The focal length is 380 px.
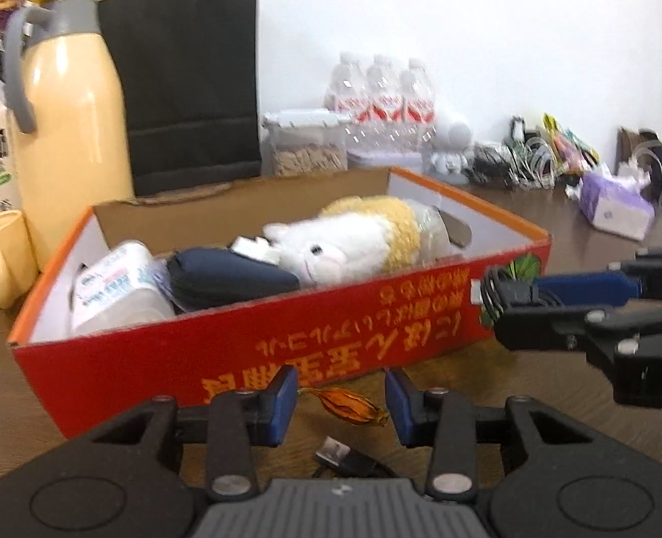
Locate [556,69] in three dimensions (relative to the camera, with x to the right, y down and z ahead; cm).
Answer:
(54.5, -49.5, 70.9)

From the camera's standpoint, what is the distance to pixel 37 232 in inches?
12.24

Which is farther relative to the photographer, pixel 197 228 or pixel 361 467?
pixel 197 228

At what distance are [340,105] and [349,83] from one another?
0.051m

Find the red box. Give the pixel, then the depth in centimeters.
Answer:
(295, 344), 17.9 centimeters

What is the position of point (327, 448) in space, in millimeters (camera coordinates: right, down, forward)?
(-2, 83, 161)

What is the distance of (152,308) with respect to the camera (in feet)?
0.625

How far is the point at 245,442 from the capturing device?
74 millimetres

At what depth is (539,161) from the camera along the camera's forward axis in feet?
2.259

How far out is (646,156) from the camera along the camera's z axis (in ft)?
2.339

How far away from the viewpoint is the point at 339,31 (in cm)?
55.5

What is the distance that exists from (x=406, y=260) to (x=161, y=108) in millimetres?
383

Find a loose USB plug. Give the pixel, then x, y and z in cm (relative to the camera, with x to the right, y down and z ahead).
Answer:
(338, 450), at (0.3, 8.4, 16.1)

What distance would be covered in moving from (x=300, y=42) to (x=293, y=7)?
0.065 metres

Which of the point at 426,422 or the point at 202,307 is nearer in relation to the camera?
the point at 426,422

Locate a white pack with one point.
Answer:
(113, 288)

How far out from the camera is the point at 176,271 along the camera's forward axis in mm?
191

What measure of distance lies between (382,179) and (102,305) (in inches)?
12.74

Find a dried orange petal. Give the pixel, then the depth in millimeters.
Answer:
(346, 404), 174 millimeters

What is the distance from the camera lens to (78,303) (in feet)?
0.643

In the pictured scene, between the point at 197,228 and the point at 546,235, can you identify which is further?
the point at 197,228
